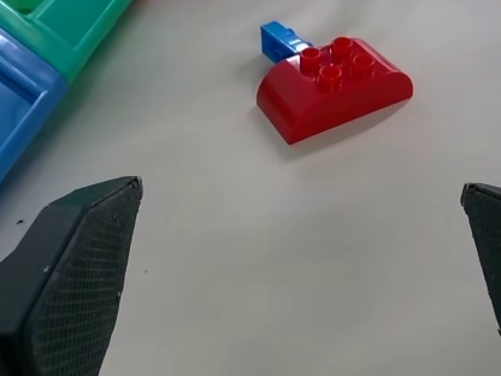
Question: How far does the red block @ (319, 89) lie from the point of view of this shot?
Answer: Looking through the camera, the red block @ (319, 89) is about 20.3cm away.

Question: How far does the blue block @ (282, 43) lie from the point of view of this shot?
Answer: Looking through the camera, the blue block @ (282, 43) is about 23.2cm away.

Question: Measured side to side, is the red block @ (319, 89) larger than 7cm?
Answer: no

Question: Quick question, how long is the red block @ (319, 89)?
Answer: The longest visible dimension of the red block @ (319, 89) is 6.0cm.

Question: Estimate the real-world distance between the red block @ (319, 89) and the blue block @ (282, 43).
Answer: Straight-line distance, the red block @ (319, 89) to the blue block @ (282, 43): 4.2cm.

